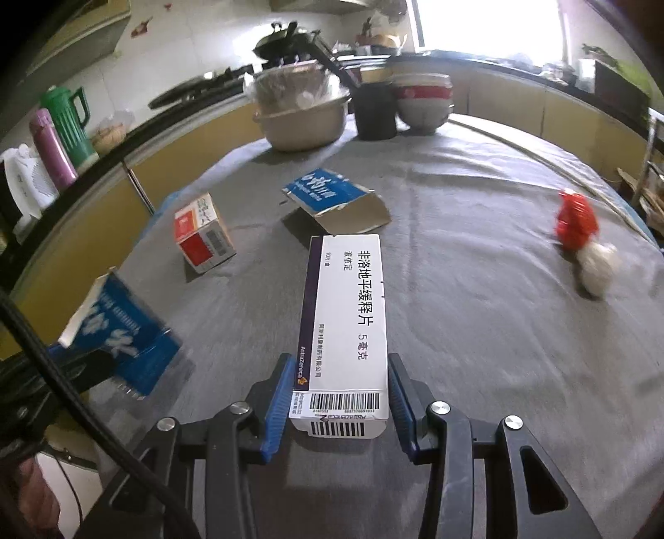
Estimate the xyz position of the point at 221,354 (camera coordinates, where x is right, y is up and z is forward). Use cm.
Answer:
(-8.4, -4.6, 17.0)

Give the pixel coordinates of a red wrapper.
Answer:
(575, 223)

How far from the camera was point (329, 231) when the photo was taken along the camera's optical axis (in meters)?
0.206

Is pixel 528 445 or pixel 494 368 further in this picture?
pixel 494 368

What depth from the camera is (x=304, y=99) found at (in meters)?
0.312

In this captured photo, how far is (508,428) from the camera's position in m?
0.060

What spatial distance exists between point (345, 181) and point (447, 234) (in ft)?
0.336

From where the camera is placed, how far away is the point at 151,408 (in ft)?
0.484

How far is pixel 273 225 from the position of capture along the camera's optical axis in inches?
10.14

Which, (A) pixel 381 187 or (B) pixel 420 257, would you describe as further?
(A) pixel 381 187

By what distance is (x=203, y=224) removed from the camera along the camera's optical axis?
20.4 centimetres

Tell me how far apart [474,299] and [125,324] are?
0.725 feet

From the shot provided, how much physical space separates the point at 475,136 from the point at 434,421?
48.9 centimetres

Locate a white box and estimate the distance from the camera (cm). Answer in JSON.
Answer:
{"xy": [345, 328], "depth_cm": 12.5}

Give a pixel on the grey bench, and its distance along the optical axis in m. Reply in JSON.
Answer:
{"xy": [477, 315], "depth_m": 0.153}

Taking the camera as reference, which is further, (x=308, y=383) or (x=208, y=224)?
(x=208, y=224)

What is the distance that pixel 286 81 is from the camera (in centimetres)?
29.4

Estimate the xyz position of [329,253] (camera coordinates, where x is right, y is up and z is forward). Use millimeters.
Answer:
(-4, 24, 156)

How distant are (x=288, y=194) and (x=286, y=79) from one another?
0.256m

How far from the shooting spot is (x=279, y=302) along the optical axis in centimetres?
19.1
